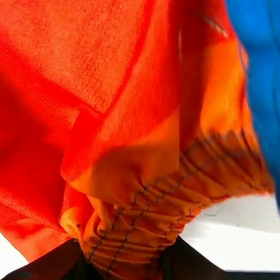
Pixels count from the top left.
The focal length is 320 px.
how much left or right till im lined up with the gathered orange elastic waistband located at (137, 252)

Right 4 mm.

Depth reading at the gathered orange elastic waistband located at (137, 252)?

107 mm.

